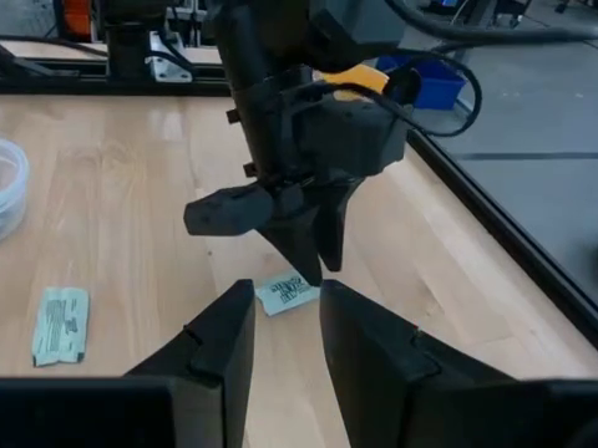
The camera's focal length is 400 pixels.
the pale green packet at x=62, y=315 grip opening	3.3 cm
